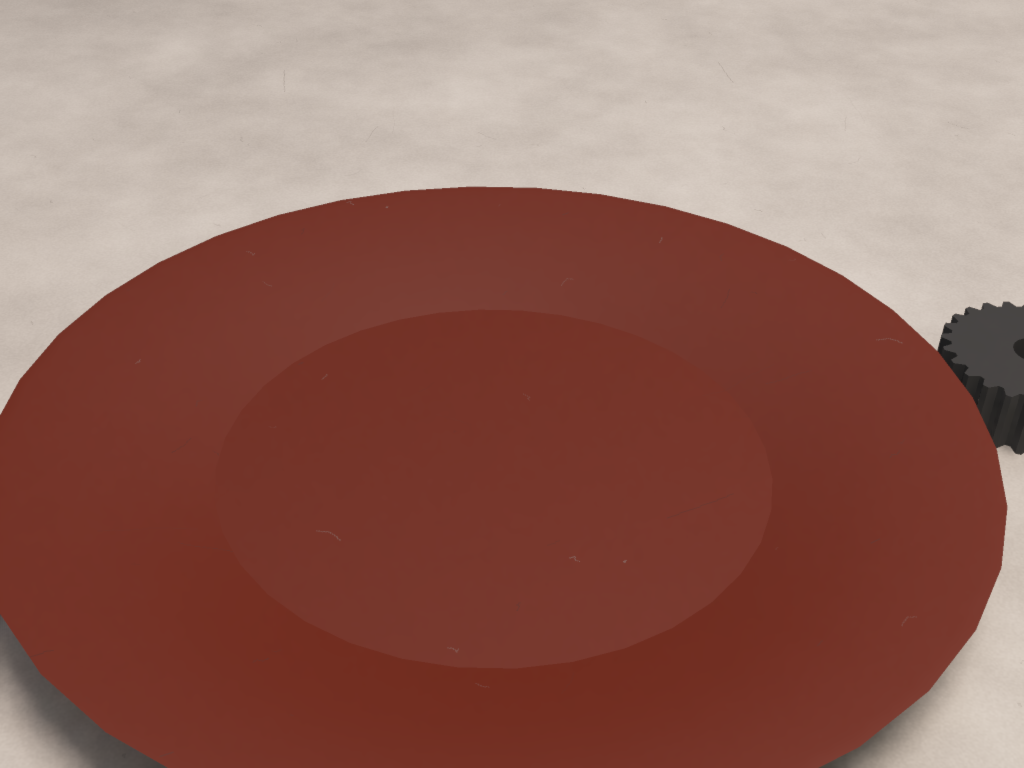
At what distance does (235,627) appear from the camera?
0.885 ft

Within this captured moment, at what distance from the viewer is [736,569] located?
0.292 m

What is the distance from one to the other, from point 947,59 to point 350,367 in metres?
0.332

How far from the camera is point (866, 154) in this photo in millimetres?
476

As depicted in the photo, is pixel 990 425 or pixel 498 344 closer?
pixel 990 425

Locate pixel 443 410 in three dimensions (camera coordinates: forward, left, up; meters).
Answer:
(0.339, 0.018, -0.007)

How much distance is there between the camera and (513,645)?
27.3 cm

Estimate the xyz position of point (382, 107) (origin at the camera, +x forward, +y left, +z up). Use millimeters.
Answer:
(504, 51, 108)

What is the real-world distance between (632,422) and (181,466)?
114 mm

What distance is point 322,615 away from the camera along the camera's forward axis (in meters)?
0.279

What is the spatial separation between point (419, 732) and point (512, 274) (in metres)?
0.174

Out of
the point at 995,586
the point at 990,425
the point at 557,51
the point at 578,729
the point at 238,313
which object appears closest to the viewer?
the point at 578,729

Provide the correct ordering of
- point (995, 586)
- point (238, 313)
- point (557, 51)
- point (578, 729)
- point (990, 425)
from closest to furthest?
1. point (578, 729)
2. point (995, 586)
3. point (990, 425)
4. point (238, 313)
5. point (557, 51)

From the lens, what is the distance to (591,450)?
0.326 meters

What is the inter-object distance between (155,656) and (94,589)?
2.5cm

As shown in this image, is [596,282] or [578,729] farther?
[596,282]

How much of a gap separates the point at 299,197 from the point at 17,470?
17.3 centimetres

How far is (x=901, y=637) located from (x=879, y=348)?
10.6cm

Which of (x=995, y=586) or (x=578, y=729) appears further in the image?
(x=995, y=586)

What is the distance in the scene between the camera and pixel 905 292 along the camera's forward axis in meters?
0.398

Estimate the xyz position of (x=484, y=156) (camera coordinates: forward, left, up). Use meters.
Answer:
(0.470, 0.010, 0.083)

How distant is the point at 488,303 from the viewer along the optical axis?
14.98 inches

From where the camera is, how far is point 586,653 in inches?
10.68
